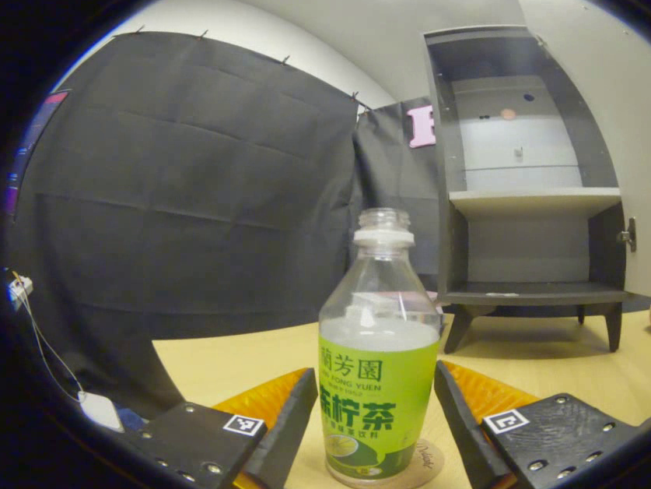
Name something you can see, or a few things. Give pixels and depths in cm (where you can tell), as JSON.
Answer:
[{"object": "coaster", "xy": [424, 465]}, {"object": "green-label tea bottle", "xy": [379, 367], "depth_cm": 9.3}]

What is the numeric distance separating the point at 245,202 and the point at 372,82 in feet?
8.36

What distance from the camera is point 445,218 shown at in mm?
422

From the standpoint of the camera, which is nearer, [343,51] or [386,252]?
[386,252]

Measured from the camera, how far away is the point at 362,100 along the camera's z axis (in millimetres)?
1689

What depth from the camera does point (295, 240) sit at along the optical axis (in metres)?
1.09

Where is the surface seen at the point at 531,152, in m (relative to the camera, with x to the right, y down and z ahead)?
(0.596, -0.314, 0.499)

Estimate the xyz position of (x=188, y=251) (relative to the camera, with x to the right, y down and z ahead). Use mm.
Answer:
(-493, 33, 796)

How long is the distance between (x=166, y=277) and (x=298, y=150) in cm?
87.2

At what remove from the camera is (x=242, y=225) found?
940 millimetres

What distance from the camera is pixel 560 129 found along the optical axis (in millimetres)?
419

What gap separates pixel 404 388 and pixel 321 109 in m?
1.57

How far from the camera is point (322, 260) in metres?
1.14

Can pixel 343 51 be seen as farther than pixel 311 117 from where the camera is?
Yes

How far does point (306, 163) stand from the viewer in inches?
46.09

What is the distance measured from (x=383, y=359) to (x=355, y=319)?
0.02 metres

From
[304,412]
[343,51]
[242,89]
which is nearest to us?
[304,412]

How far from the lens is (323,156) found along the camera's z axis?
4.139ft
